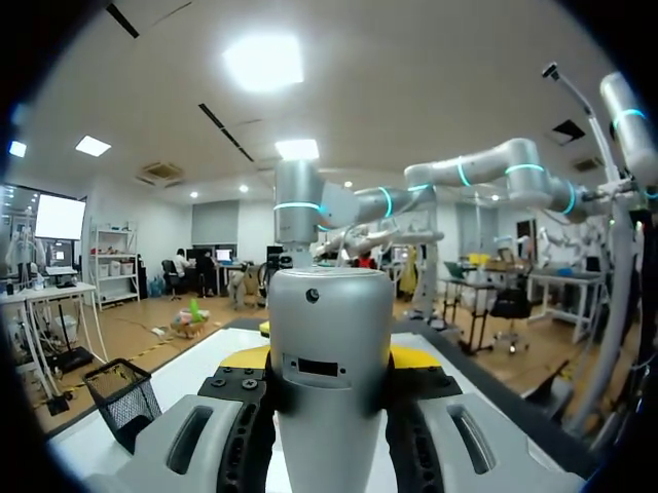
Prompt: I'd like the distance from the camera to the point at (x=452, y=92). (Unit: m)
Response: Along the camera's viewing axis, the point at (x=452, y=92) is 1.6 meters out.

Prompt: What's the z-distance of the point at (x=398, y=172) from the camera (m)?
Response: The point at (x=398, y=172) is at a depth of 3.9 meters.

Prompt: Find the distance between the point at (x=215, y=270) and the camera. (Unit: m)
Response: The point at (x=215, y=270) lies at roughly 4.6 meters from the camera.

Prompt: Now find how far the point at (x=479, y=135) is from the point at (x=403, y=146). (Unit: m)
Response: The 3D distance between the point at (x=403, y=146) and the point at (x=479, y=135) comes to 1.2 meters.

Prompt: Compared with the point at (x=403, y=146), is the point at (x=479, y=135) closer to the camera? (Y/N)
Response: Y.

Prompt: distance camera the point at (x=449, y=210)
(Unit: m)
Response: From where the picture was taken, the point at (x=449, y=210) is about 4.6 meters away.

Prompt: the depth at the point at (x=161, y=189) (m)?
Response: From where the picture was taken, the point at (x=161, y=189) is about 3.7 meters away.

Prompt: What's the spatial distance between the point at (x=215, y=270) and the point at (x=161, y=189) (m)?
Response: Going straight from the point at (x=215, y=270) to the point at (x=161, y=189) covers 2.4 meters.

